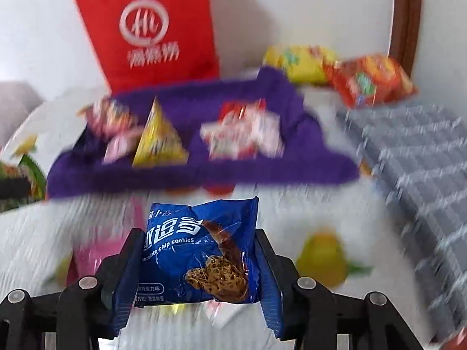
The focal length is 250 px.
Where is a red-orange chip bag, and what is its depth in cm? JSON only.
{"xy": [372, 80], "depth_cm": 33.9}
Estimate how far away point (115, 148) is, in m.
0.34
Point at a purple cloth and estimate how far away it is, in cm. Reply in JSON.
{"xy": [78, 171], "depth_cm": 28.8}
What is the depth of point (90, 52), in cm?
52.0
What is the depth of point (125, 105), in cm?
43.2
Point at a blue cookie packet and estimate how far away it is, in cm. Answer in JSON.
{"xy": [197, 250], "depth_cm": 9.8}
